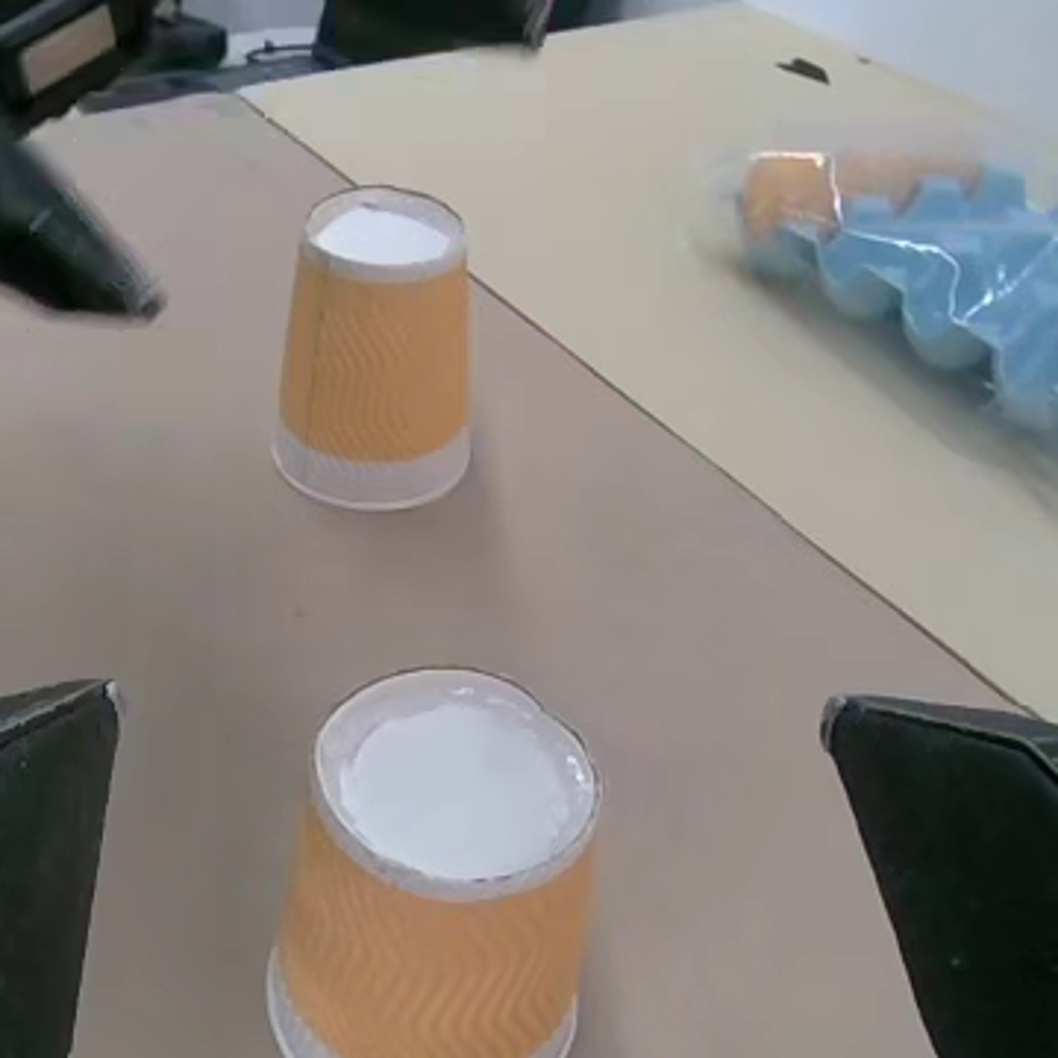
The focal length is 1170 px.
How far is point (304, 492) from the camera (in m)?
0.40
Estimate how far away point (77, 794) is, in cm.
8.9
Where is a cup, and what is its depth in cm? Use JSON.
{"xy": [436, 921], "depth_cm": 20.6}
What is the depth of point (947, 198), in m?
0.52
